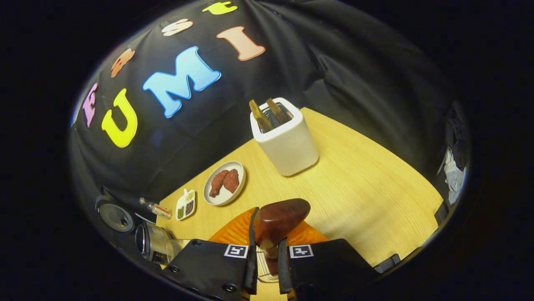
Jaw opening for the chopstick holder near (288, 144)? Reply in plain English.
The estimated width of the chopstick holder near (288, 144) is 11.8cm.

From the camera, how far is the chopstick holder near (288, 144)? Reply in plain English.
Measured from the camera, the chopstick holder near (288, 144) is 29.2cm away.

